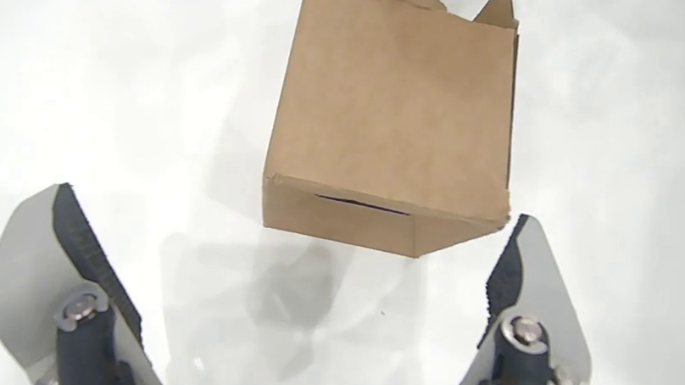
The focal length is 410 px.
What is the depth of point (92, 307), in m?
0.083
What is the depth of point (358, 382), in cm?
18.4
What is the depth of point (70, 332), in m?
0.078
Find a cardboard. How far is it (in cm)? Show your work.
Location: (388, 152)
Opposite edges: (285, 74), (510, 121)
Size in the image = sqrt((510 - 285)^2 + (121 - 74)^2) = 230 px
Real size ≈ 7.3 cm
Depth = focal length * real size / size in the image = 410 * 7.3 / 230 = 13.0 cm
